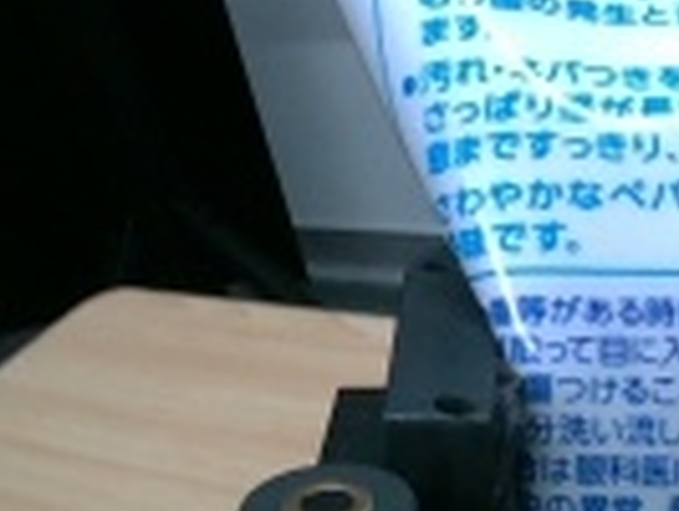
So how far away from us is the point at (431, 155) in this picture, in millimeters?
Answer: About 93 millimeters
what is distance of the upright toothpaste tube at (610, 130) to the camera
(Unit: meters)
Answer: About 0.089 meters
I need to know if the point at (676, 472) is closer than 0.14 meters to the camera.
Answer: Yep
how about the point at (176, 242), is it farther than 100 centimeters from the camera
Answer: Yep
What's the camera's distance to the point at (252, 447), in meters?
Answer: About 0.520 meters
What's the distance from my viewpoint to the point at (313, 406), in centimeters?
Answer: About 53.5 centimeters
